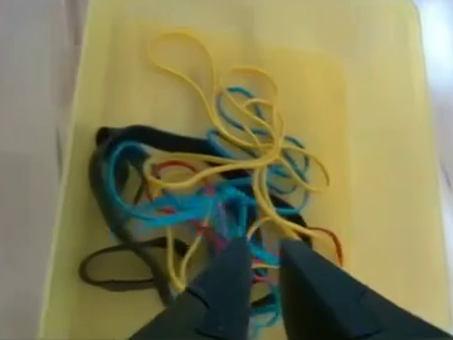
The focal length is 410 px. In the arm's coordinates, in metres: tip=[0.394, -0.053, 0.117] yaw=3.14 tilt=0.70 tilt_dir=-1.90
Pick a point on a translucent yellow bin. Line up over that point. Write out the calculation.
Translucent yellow bin: pixel (315, 23)
Spot straight below the gripper: (190, 288)
Offset right in the image ≈ 0.088 m
Offset up in the image ≈ 0.192 m
Image right, in the arm's axes = (cos(yaw), sin(yaw)) = (cos(3.14), sin(3.14)) = (-1.000, 0.002)
Image up, in the arm's axes = (-sin(yaw), cos(yaw)) = (-0.002, -1.000)
Move = offset right · image right + offset up · image up = 0.088 · (-1.000, 0.002) + 0.192 · (-0.002, -1.000) = (-0.088, -0.192) m
Goal = tip + move = (0.394, -0.053) + (-0.088, -0.192) = (0.306, -0.245) m
Length of the move = √((-0.088)² + (-0.192)²) = 0.211 m
Already lined up (within 0.02 m)? 0.211 ≥ 0.02, so no
